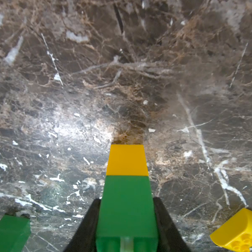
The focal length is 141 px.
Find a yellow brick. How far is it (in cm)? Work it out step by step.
Position in the image: (127, 160)
Opposite edges: (108, 159), (146, 160)
Apparent size = sqrt((146 - 108)^2 + (160 - 159)^2) = 38 px
Actual size ≈ 3.1 cm
Distance from the camera = focal length * actual size / apparent size = 141 * 3.1 / 38 = 11.5 cm
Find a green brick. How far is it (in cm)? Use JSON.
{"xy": [127, 202], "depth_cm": 8.4}
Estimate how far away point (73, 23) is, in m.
0.098
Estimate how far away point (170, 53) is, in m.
0.106
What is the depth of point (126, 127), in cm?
13.1
